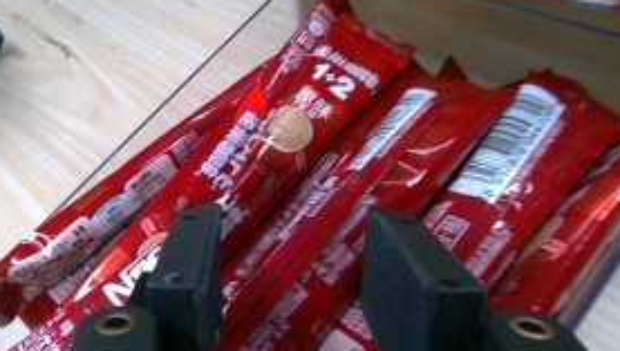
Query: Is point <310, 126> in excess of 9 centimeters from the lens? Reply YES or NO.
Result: YES.
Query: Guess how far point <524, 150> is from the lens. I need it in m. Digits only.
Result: 0.121
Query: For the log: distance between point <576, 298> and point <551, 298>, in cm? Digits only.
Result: 0.8
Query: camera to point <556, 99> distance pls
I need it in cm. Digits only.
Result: 12.8
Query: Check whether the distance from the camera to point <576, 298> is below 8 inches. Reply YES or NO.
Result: YES.
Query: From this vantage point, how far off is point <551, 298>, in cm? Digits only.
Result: 10.1
